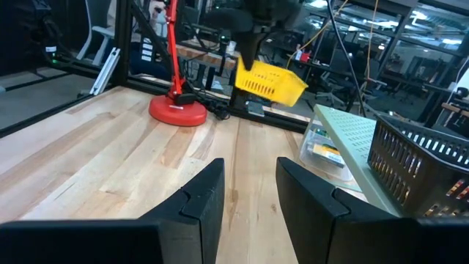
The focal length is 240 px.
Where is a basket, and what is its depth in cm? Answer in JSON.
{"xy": [271, 81], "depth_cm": 43.3}
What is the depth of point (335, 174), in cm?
54.4
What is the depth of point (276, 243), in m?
0.326
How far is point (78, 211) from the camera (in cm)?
29.1
